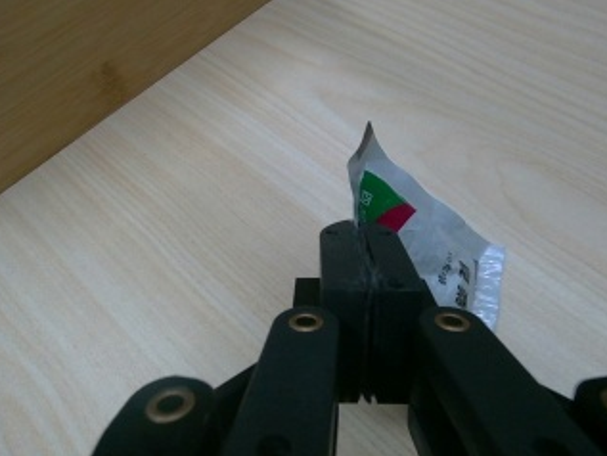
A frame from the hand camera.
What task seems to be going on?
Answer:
Picking up a small packet
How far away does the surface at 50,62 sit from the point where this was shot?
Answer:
6.9 inches.
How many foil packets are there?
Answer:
There is one foil packet.
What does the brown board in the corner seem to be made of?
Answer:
Wood or bamboo
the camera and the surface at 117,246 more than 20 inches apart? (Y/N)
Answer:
N.
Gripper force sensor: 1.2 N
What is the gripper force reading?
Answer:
1.2 N
